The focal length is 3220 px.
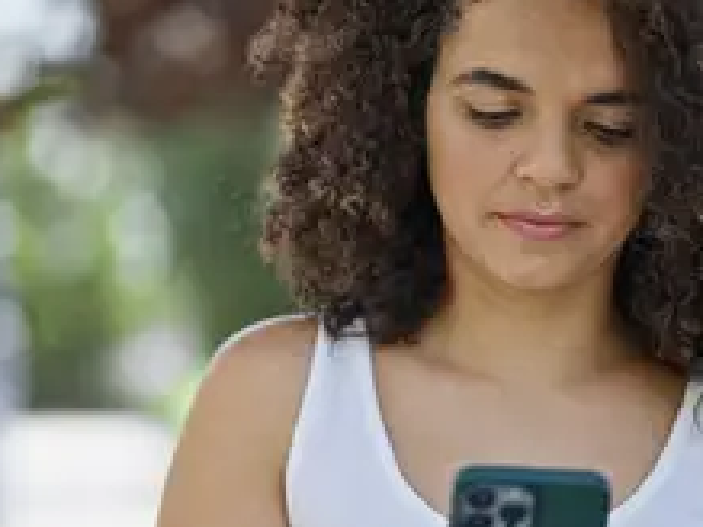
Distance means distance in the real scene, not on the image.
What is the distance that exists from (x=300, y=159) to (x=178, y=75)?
9670 mm

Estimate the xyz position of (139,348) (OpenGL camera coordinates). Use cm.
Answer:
(-337, -135, -5124)

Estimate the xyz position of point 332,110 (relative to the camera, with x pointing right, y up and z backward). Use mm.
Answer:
(-13, 105, -2220)

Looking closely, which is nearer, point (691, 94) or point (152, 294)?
point (691, 94)

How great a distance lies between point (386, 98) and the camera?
219 cm

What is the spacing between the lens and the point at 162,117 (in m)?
12.9

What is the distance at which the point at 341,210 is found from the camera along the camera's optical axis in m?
2.21

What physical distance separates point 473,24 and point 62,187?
51.6m

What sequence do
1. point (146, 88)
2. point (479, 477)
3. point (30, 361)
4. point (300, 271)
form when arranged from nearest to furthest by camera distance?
point (479, 477) → point (300, 271) → point (146, 88) → point (30, 361)

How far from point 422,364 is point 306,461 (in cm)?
13

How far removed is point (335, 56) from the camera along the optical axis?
222 centimetres

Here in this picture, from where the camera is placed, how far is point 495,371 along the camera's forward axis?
7.00ft

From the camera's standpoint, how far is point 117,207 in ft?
176

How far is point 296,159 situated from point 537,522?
52 centimetres

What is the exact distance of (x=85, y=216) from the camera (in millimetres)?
52981

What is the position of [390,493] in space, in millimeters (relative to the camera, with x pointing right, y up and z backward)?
(24, -144, -2026)

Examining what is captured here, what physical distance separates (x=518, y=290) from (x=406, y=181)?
0.13 metres

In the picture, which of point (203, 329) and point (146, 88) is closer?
point (146, 88)

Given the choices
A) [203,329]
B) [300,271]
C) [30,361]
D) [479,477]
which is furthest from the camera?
[30,361]

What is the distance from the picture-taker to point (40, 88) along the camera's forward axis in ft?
38.9

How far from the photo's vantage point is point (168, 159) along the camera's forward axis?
38.1m

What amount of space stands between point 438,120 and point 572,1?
4.8 inches

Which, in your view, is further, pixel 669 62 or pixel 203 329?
pixel 203 329
